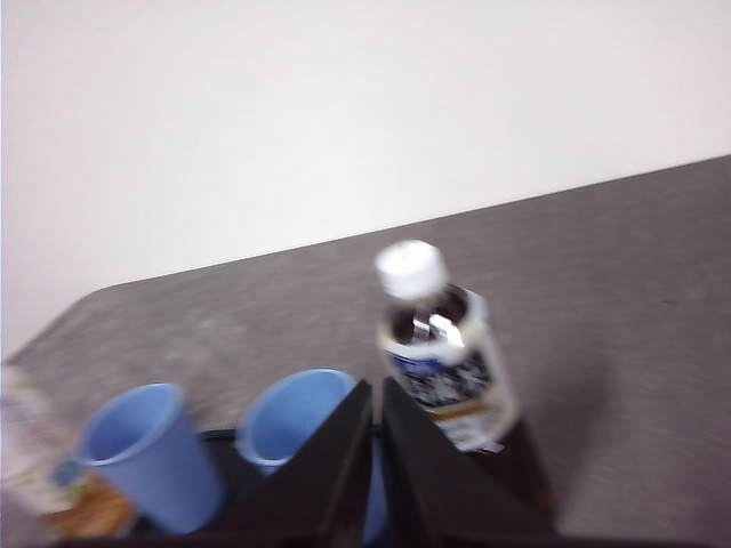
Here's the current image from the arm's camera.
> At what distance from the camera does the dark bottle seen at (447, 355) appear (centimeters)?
It's 24.7cm away.
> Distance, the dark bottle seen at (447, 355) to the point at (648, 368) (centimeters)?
Best guess: 25.7cm.
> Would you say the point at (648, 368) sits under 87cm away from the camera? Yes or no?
Yes.
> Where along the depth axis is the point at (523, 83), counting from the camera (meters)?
The camera is 0.674m from the point at (523, 83).
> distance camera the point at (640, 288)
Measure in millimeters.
Approximately 505mm.
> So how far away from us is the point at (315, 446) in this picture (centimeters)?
Estimated at 8.9cm.
